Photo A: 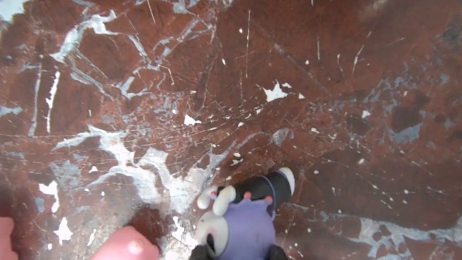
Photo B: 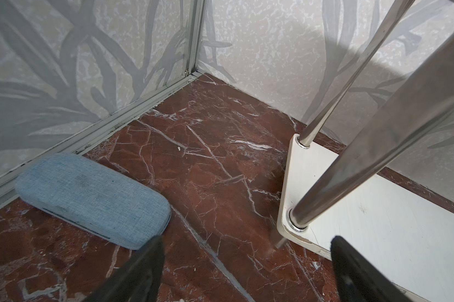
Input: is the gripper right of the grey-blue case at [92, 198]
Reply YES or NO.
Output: YES
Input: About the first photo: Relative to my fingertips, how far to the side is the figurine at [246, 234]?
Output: Just about 5 millimetres right.
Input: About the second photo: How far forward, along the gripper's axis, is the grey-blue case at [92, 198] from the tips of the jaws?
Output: 94 millimetres forward.
